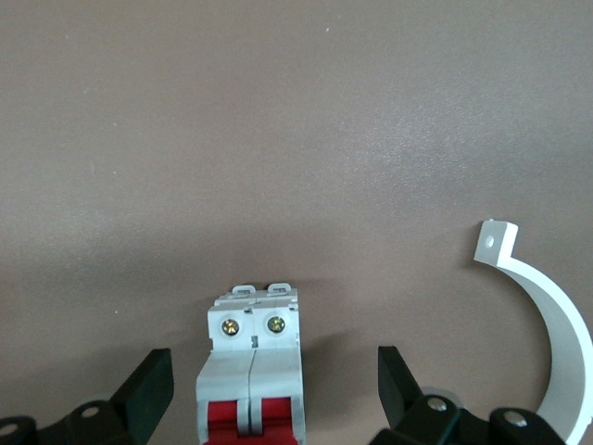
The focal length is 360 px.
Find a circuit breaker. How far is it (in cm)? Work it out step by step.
Position in the image: (251, 372)
Edges: (203, 367), (301, 363)
Size in pixels = sqrt((301 - 203)^2 + (367 - 363)^2) = 98 px
True size ≈ 3.5 cm
Distance from the camera = focal length * true size / size in pixels = 360 * 3.5 / 98 = 12.9 cm
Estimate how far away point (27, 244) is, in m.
0.179
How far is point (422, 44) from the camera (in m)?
0.177
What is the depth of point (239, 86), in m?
0.176
